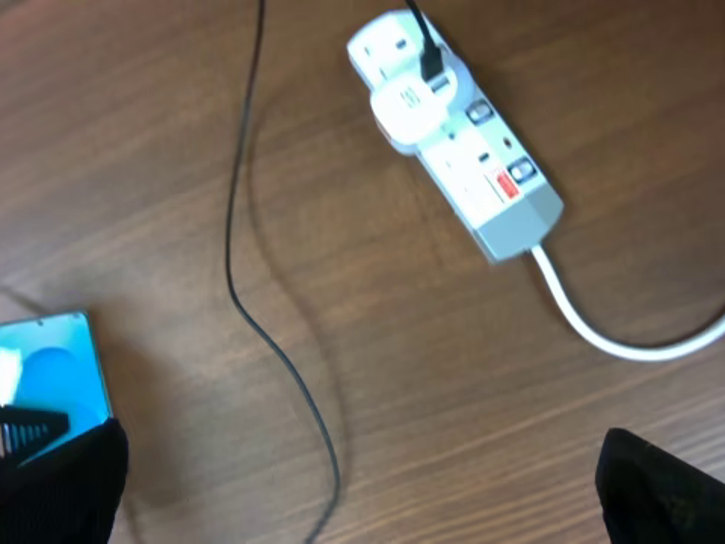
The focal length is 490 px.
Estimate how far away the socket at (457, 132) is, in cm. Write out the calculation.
Actual span: about 6.9 cm
Endpoints: (419, 160), (493, 107)
Span in the image = sqrt((493 - 419)^2 + (160 - 107)^2) = 91 px
Depth = focal length * actual span / span in the image = 490 * 6.9 / 91 = 37.2 cm
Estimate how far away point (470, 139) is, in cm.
36.2
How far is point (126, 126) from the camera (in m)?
0.427
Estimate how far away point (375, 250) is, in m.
0.389
